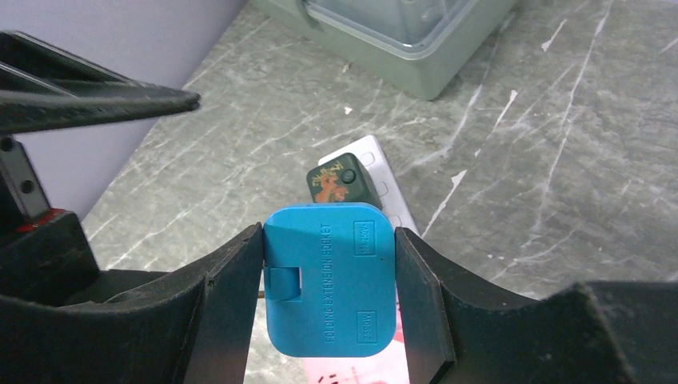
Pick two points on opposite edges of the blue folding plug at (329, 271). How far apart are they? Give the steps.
Real size ≈ 6.3 cm
Endpoints: (329, 204), (329, 356)
Size in the image = 356 - 204 = 152 px
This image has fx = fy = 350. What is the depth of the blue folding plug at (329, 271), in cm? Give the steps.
Distance from the camera = focal length · real size / size in the image = 350 · 6.3 / 152 = 14.5 cm
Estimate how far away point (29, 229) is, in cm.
15.2
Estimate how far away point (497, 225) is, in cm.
36.4
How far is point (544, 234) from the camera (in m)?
0.346
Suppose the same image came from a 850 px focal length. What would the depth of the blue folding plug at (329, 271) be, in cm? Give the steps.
Distance from the camera = focal length · real size / size in the image = 850 · 6.3 / 152 = 35.2 cm
